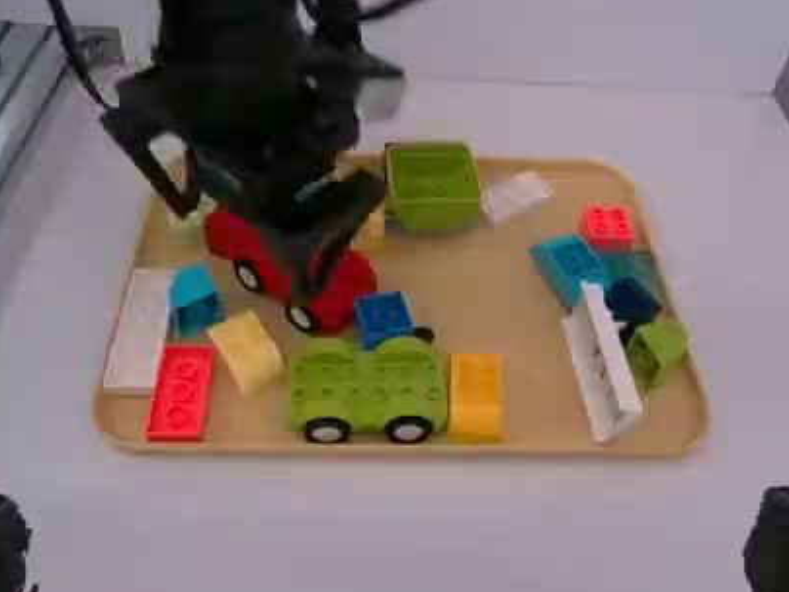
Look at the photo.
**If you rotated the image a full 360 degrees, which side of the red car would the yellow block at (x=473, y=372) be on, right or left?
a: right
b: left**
a

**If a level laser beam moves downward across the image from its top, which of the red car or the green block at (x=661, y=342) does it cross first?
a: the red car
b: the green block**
a

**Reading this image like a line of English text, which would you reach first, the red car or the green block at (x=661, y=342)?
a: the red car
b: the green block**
a

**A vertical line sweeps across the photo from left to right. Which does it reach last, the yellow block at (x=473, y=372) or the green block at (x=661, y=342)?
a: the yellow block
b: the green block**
b

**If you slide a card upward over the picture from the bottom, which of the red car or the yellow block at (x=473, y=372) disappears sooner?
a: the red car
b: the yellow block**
b

